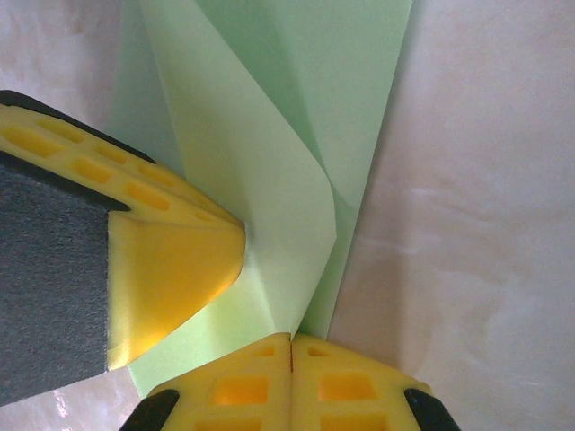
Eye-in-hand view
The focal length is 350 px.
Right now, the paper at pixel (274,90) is 3 inches from the gripper tips.
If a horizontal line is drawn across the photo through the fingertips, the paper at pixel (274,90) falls above it.
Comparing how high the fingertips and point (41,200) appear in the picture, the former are lower.
